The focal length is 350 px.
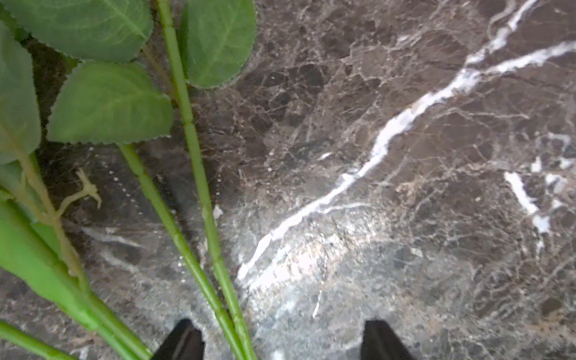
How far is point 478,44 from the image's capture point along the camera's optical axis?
0.164 metres

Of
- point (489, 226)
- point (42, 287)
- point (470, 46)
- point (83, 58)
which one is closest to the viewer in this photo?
point (83, 58)

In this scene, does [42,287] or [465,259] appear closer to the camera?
[42,287]

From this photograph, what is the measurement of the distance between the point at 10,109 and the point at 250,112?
0.290ft

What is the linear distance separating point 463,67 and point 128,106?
5.89 inches

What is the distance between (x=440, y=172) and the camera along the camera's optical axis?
0.176m

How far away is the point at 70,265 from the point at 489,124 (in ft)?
0.627

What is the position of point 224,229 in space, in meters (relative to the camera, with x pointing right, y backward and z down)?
(-0.030, -0.168, 0.021)

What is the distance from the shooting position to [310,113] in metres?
0.161

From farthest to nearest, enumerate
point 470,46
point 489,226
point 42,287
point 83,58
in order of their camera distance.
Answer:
point 489,226, point 470,46, point 42,287, point 83,58

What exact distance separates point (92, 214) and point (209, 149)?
0.059 meters

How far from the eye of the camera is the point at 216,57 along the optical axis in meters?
0.143

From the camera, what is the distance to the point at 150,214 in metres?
0.162

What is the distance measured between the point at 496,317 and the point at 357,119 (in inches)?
5.01

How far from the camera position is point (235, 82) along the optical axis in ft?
0.506

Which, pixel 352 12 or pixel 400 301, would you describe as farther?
pixel 400 301

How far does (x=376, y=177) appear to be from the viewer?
0.564 feet

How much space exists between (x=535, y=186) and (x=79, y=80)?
0.690ft

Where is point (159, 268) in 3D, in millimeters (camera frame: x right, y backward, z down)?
(-60, -168, 38)

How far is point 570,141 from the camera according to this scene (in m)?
0.181

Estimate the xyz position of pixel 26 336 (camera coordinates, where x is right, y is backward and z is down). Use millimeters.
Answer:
(-116, -162, 64)

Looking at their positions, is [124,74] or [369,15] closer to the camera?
[124,74]

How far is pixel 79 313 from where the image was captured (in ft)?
0.480
